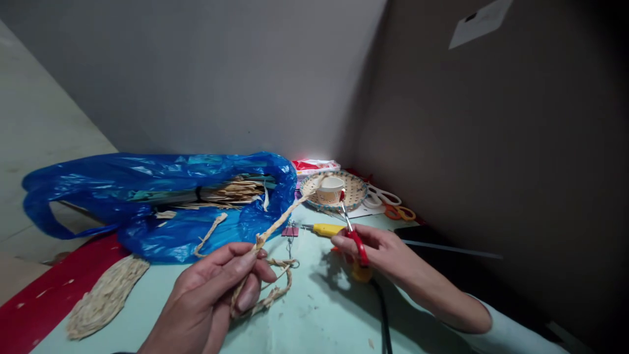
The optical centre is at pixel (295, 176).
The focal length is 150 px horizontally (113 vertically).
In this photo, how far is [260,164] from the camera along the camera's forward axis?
0.398 m

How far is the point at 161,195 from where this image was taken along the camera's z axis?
378 millimetres

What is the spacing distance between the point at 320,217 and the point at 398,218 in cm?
17.0

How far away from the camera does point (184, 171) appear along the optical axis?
1.113ft

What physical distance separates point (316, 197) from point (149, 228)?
0.378 m

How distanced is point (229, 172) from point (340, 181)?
0.897 ft

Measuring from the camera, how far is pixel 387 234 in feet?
0.620

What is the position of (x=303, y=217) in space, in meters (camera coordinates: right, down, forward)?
(0.019, 0.127, 0.359)

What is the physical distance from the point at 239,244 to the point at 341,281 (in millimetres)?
176

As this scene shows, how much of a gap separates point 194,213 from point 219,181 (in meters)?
0.114

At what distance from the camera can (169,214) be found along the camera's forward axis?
1.184 feet

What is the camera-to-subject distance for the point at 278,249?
27.8cm

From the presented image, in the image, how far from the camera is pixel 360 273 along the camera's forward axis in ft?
0.706

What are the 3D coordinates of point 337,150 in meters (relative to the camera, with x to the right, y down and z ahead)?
(0.158, -0.135, 0.572)

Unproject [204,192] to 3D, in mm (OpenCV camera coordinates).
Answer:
(-228, 51, 383)

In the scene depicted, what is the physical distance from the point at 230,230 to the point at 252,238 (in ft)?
0.209

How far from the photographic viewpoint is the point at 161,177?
31.1cm

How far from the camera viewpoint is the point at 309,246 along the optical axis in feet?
0.925
